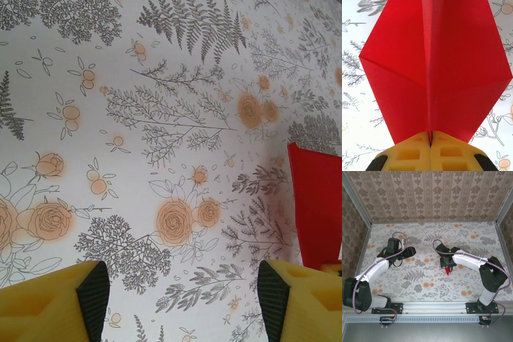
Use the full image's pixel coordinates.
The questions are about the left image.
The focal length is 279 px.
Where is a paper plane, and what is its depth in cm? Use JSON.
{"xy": [321, 203], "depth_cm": 30.0}
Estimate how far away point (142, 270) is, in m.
0.230
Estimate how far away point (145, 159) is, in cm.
24.7
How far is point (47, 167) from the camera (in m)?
0.200
